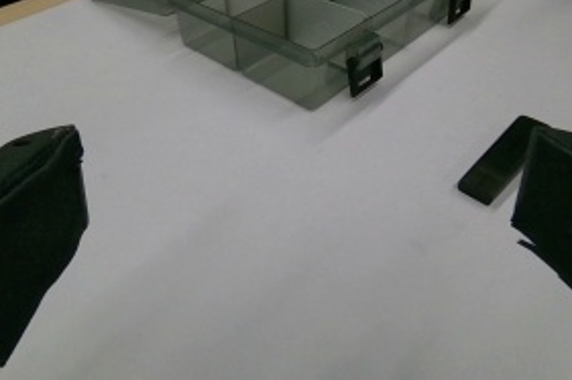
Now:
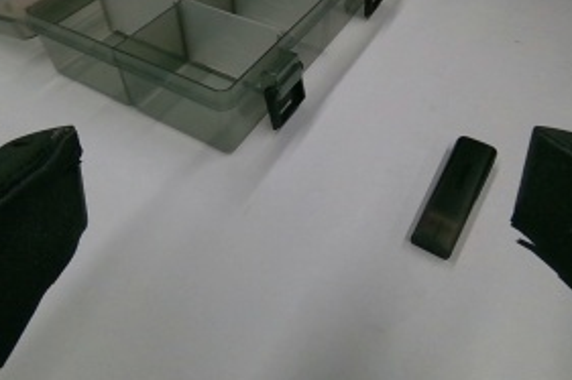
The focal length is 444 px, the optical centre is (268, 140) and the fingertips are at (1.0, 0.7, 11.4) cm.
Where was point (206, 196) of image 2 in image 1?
[288, 138]
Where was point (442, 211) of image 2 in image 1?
[491, 168]
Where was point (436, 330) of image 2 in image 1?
[469, 253]
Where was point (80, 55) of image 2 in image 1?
[206, 30]
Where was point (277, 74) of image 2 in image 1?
[360, 47]
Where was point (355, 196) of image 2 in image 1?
[415, 151]
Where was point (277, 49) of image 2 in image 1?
[363, 28]
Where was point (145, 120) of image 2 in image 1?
[247, 83]
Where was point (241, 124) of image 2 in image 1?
[325, 91]
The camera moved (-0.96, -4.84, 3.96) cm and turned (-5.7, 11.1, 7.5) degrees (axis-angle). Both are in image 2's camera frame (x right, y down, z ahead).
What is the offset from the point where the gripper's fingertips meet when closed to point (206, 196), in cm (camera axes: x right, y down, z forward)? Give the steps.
Match in image 1: (288, 138)
Lens distortion: small
With the camera's turn undone = (288, 138) rotated by (5.7, -11.1, -7.5) degrees = (198, 96)
Shift in y = 96 - 196 = -100 px
Pixels from centre = 96 - 140 = -44 px
Depth = (focal length * move down - pixels from centre * move ahead) / shift = (444 * (-4.84) - (-44) * 3.96) / (-100) = (-2148.96 - (-174.24)) / (-100) = -1974.72 / (-100) = 19.7 cm
Right of the camera = (x - centre x) * depth / focal length = (206 - 268) * 19.7 / 444 = -2.8 cm
Down from the camera = (y - centre y) * depth / focal length = (196 - 140) * 19.7 / 444 = 2.5 cm
Offset = (right, down, depth) - fingertips = (-2.8, 2.5, 19.7) - (1.0, 0.7, 11.4) = (-3.8, 1.8, 8.3) cm
Between the fingers? no
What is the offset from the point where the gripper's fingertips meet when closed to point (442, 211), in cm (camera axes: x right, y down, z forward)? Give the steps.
Match in image 1: (491, 168)
Lens distortion: small
With the camera's turn undone = (491, 168) rotated by (5.7, -11.1, -7.5) degrees = (391, 101)
Shift in y = 101 - 211 = -110 px
Pixels from centre = 101 - 140 = -39 px
Depth = (focal length * move down - pixels from centre * move ahead) / shift = (444 * (-4.84) - (-39) * 3.96) / (-110) = (-2148.96 - (-154.44)) / (-110) = -1994.52 / (-110) = 18.1 cm
Right of the camera = (x - centre x) * depth / focal length = (442 - 268) * 18.1 / 444 = 7.1 cm
Down from the camera = (y - centre y) * depth / focal length = (211 - 140) * 18.1 / 444 = 2.9 cm
Offset = (right, down, depth) - fingertips = (7.1, 2.9, 18.1) - (1.0, 0.7, 11.4) = (6.1, 2.2, 6.7) cm
Between the fingers? no
